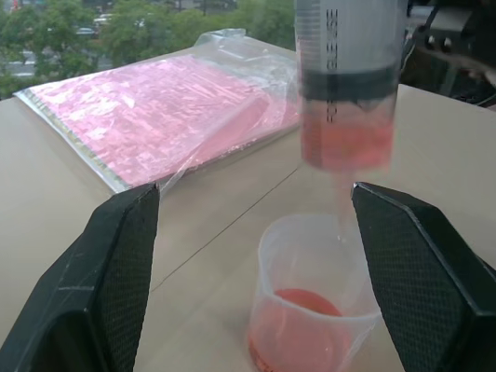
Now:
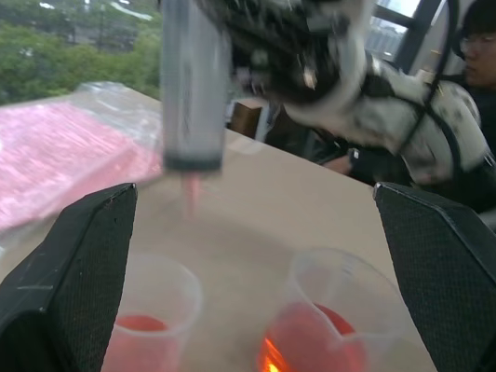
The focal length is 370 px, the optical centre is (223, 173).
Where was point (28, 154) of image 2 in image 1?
[158, 108]
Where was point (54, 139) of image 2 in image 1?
[181, 93]
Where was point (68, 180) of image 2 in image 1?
[200, 133]
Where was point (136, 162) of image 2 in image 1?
[268, 112]
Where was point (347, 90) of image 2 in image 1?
out of view
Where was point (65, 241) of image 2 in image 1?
on the gripper
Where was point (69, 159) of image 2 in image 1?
[198, 112]
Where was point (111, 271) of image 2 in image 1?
on the gripper
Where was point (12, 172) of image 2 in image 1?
[146, 126]
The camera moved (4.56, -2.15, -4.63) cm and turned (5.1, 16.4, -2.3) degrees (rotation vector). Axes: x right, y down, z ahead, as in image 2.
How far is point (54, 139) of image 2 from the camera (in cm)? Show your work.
Match in image 1: (181, 93)
Lens distortion: small
Corrected for the turn = (181, 93) rotated by (-5.1, -16.4, 2.3) degrees = (71, 118)
Shift in y = 118 - 139 = -21 px
Pixels from centre = 118 - 173 = -55 px
Depth = (focal length · move down - pixels from centre · move ahead) / shift = (370 · (-2.15) - (-55) · (-4.63)) / (-21) = (-795.5 - 254.65) / (-21) = -1050.15 / (-21) = 50.0 cm
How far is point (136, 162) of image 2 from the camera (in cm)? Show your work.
Match in image 1: (268, 112)
Lens distortion: small
Corrected for the turn = (268, 112) rotated by (-5.1, -16.4, 2.3) degrees = (163, 145)
Shift in x = 163 - 136 = 27 px
Pixels from centre = 163 - 223 = -60 px
Depth = (focal length · move right - pixels from centre · move ahead) / shift = (370 · 4.56 - (-60) · (-4.63)) / 27 = (1687.2 - 277.8) / 27 = 1409.4 / 27 = 52.2 cm
